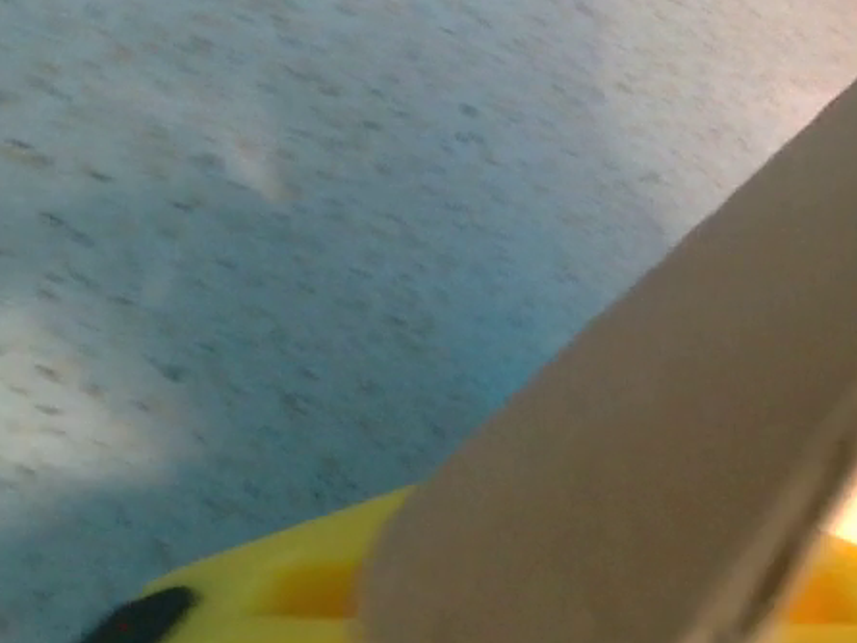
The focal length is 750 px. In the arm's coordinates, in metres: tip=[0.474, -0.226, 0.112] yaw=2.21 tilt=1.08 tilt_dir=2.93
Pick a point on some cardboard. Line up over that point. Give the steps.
Cardboard: pixel (605, 547)
Where the gripper would land: (174, 450)
Error right in the image: about -0.025 m (measured in the arm's xy plane; from this camera angle, the point appears right of the landing spot)
Error up in the image: about 0.003 m
Image right, in the arm's axes = (cos(yaw), sin(yaw)) = (cos(2.21), sin(2.21)) = (-0.597, 0.803)
Image up, in the arm's axes = (-sin(yaw), cos(yaw)) = (-0.803, -0.597)
Move = error right * image right + error up * image up = -0.025 * (-0.597, 0.803) + 0.003 * (-0.803, -0.597) = (0.013, -0.022) m
New position = tip + move = (0.474, -0.226) + (0.013, -0.022) = (0.487, -0.248) m
Length of the move = sqrt(0.013^2 + (-0.022)^2) = 0.026 m
Lined up before the move (within 0.02 m)? 0.026 >= 0.02, so no
